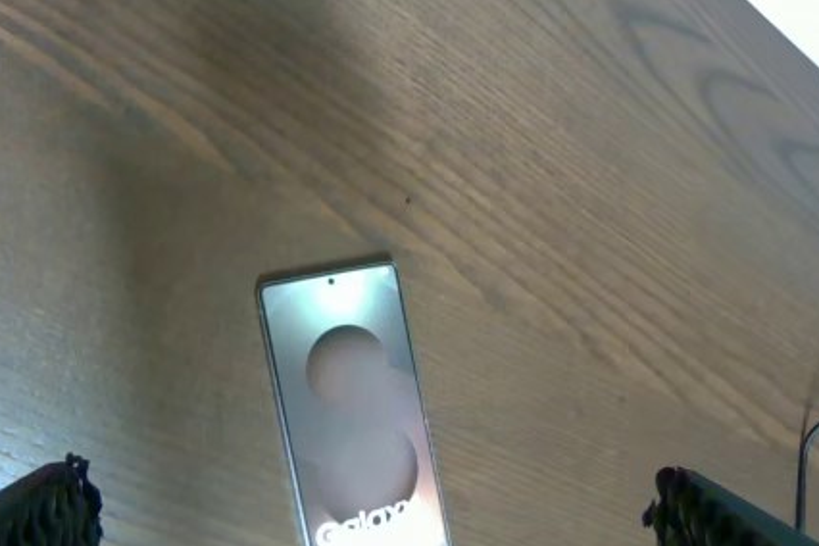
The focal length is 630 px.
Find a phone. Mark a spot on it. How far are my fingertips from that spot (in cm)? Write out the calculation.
Where the fingertips would meet: pixel (381, 502), depth ≈ 9.5 cm
Phone: pixel (372, 520), depth ≈ 32.2 cm
Forward = object depth - fingertip depth = 32.2 - 9.5 = 22.7 cm
Right of the fingertips ≈ -0.7 cm
Down from the fingertips ≈ 9.0 cm
Distance = √(forward² + right² + down²) = √(22.7² + (-0.7)² + 9.0²) = 24.4 cm
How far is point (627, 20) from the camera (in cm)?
46.4
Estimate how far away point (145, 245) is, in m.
0.30
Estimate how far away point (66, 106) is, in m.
0.29
